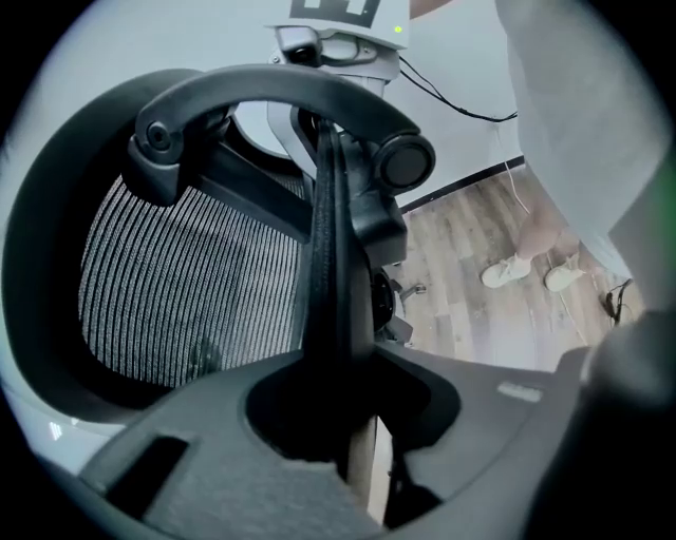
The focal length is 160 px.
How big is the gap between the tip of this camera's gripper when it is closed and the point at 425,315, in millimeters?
963

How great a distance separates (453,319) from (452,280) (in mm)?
230

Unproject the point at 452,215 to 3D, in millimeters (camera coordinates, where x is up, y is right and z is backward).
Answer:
(364, 773, -928)

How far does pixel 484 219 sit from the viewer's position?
781mm

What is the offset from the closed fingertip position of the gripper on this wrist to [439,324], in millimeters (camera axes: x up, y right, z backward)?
(-272, 577, -703)

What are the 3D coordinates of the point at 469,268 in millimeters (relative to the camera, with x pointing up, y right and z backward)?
(2, 765, -788)

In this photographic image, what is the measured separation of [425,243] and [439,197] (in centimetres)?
38.6

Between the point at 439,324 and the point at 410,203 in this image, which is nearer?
the point at 439,324

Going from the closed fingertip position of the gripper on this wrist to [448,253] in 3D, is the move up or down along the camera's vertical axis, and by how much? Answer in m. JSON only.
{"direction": "up", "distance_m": 0.149}

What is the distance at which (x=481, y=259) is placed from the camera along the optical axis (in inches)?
29.79

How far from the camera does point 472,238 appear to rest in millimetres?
812

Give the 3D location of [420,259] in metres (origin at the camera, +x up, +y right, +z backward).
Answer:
(0.059, 0.549, -1.007)

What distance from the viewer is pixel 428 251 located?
38.91 inches

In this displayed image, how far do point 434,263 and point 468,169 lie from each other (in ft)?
2.383

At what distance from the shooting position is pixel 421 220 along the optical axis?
107.7cm

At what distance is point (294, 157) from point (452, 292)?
1015mm

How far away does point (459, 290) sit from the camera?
0.794 m

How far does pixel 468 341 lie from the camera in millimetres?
686

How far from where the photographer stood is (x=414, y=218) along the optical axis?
112.2 cm

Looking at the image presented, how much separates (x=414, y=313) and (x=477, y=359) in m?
0.454

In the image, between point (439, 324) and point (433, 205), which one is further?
point (433, 205)

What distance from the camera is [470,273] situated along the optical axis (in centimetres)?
77.8

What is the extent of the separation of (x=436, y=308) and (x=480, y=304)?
25.1cm
